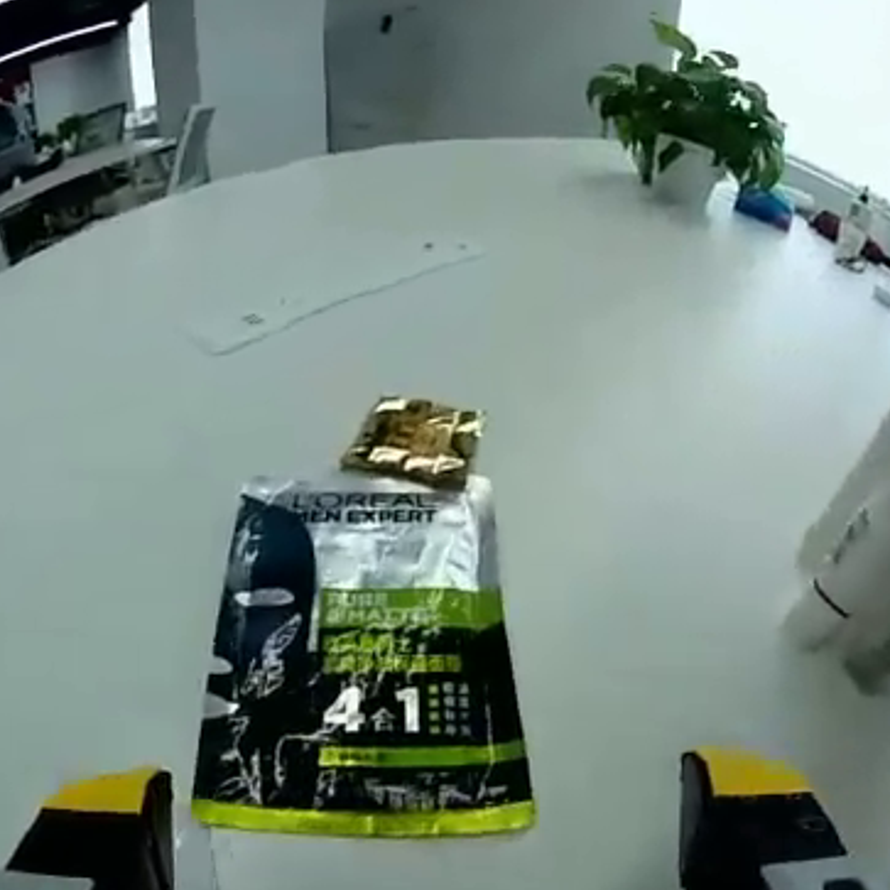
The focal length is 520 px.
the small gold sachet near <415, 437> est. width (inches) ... 2.4
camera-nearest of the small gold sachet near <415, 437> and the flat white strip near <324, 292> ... small gold sachet
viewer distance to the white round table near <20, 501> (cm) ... 24.3
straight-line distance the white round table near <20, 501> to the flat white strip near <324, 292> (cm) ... 27.7
